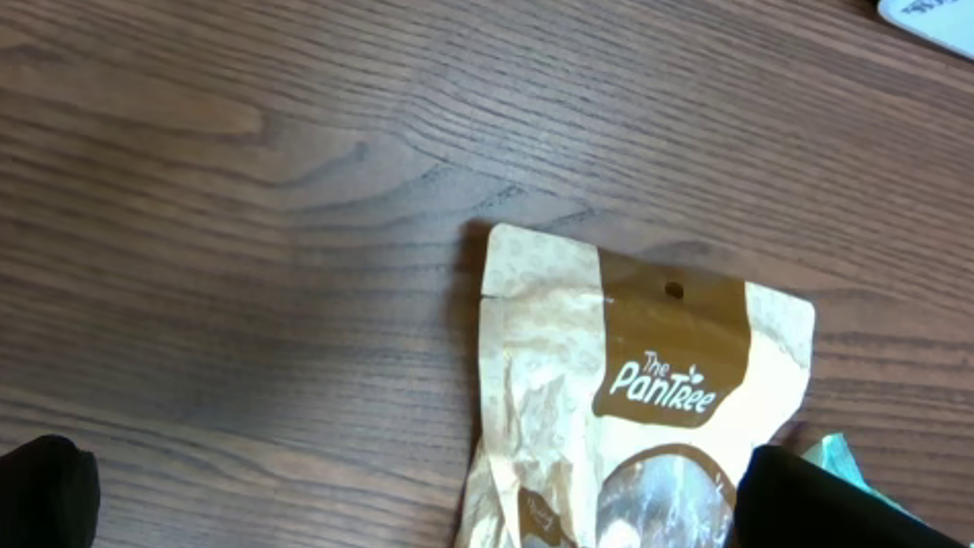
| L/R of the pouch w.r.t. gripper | right |
